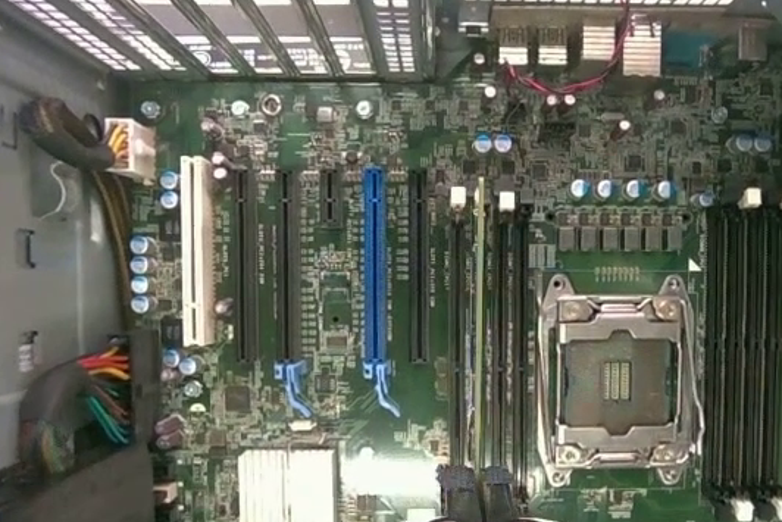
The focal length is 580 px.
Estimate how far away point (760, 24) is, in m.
0.251
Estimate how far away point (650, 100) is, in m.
0.277
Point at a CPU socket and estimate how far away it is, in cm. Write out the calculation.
Position in the image: (618, 385)
Edges: (620, 296), (620, 466)
Size in pixels = 466 - 296 = 170 px
Real size: about 8.2 cm
Depth = focal length * real size / size in pixels = 580 * 8.2 / 170 = 28.0 cm
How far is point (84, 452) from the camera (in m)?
0.234
